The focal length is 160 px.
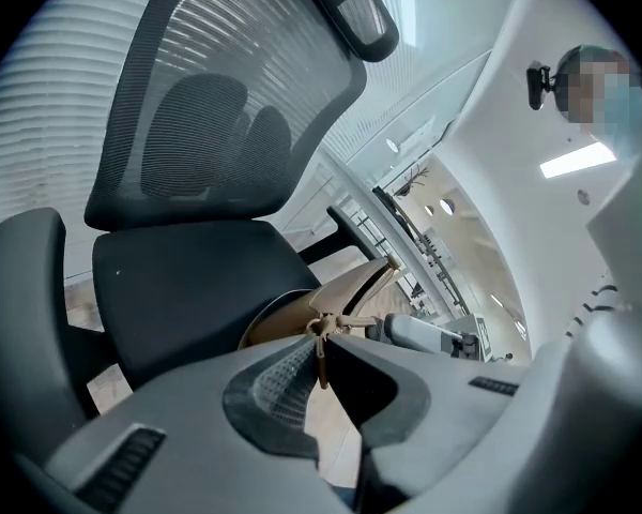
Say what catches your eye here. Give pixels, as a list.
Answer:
- bag (349, 290)

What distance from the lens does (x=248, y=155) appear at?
0.290 meters

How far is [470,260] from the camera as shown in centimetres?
338.7

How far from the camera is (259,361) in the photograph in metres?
0.070

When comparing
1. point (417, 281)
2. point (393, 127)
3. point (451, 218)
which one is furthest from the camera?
point (451, 218)

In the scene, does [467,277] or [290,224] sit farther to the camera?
[467,277]

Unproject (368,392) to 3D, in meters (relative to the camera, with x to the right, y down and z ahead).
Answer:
(0.024, 0.070, 0.068)

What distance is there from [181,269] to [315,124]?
0.458m

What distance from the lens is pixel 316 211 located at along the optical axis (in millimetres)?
1451

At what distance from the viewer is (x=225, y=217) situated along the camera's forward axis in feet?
1.335

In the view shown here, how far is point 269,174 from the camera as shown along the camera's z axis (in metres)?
0.367

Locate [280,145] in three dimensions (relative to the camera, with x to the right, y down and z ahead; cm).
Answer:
(-9.4, -26.1, 32.7)

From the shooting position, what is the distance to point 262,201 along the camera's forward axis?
434 mm

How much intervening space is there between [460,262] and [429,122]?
385.5 cm

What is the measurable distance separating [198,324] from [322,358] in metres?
0.252

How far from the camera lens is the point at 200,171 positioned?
0.239 metres

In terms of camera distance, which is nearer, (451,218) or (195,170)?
(195,170)

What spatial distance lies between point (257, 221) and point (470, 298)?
5.539 m
